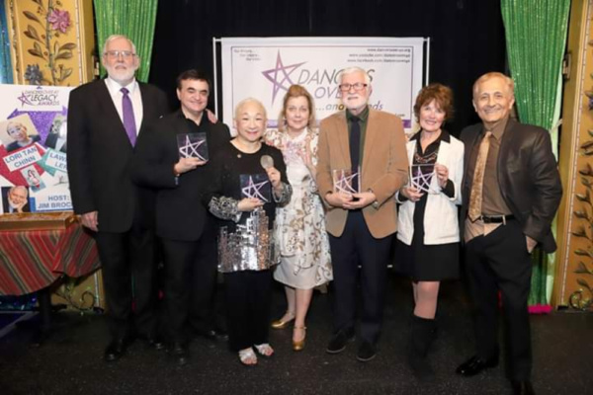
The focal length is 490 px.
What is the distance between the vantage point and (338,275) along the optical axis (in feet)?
9.30

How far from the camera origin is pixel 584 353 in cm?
291

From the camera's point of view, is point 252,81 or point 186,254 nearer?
point 186,254

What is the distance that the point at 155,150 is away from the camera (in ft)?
8.62

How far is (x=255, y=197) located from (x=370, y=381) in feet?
3.79

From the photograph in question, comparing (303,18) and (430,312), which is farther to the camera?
(303,18)

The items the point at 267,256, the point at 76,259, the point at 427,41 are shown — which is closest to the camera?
the point at 267,256

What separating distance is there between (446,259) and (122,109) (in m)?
1.98

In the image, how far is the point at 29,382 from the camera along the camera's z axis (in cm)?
262

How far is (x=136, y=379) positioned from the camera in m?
2.64

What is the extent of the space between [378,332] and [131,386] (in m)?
1.39

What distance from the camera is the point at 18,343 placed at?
10.2 feet

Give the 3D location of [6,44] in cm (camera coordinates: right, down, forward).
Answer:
(-196, -103, 330)

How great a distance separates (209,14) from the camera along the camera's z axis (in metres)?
3.95

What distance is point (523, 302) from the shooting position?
2379 millimetres

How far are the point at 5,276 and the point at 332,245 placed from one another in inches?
78.5

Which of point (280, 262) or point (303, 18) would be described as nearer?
point (280, 262)

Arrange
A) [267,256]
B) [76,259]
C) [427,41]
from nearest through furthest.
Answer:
[267,256], [76,259], [427,41]

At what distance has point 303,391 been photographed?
252 cm

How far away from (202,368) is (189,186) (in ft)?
3.38

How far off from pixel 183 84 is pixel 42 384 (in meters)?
1.77

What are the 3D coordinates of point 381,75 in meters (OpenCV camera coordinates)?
(0.69, -0.99, 3.97)

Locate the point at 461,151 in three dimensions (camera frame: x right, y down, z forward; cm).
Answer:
(87, -24, 258)
